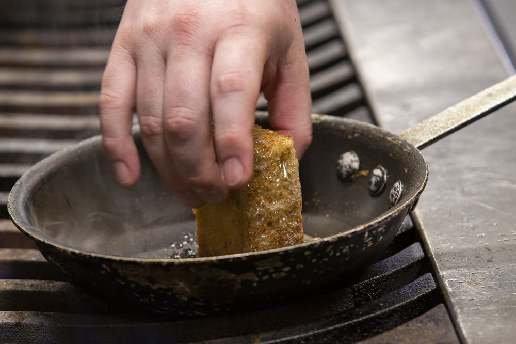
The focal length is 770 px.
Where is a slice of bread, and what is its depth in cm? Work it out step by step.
Location: (257, 204)
Edge pixels: (220, 254), (292, 140)
Size in the image = √((292 - 220)² + (254 - 140)²) = 135 px
Real size ≈ 7.0 cm
Depth = focal length · real size / size in the image = 770 · 7.0 / 135 = 39.9 cm
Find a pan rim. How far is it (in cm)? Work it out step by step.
Location: (32, 232)
Edge pixels: (10, 216), (422, 191)
Size in the image = √((422 - 10)² + (216 - 191)²) = 413 px
Real size ≈ 19.5 cm
Depth = focal length · real size / size in the image = 770 · 19.5 / 413 = 36.4 cm
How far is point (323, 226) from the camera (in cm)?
48.5
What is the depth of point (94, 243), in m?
0.472
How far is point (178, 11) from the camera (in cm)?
38.0
